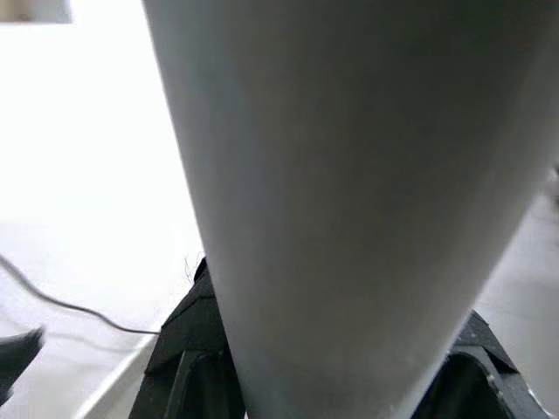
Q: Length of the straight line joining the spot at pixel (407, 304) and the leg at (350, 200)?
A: about 0.9 inches
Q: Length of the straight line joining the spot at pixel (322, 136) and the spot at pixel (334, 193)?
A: about 0.3 inches
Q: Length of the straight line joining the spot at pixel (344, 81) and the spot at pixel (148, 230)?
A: about 32.5 inches
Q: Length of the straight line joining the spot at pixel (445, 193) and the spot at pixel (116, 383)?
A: about 38.7 inches
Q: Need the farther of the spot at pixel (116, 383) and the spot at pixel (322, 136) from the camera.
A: the spot at pixel (116, 383)
